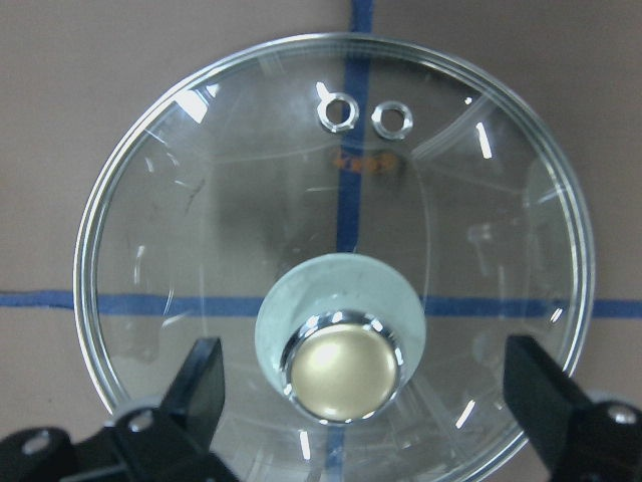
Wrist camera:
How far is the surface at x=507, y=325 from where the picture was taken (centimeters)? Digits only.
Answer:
23
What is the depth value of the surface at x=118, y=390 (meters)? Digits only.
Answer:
0.23
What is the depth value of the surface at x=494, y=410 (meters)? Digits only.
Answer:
0.24
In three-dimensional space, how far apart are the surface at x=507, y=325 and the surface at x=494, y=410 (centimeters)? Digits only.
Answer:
5
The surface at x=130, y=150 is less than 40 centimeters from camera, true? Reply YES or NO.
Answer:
YES.
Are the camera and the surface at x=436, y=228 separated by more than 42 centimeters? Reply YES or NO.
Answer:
NO.
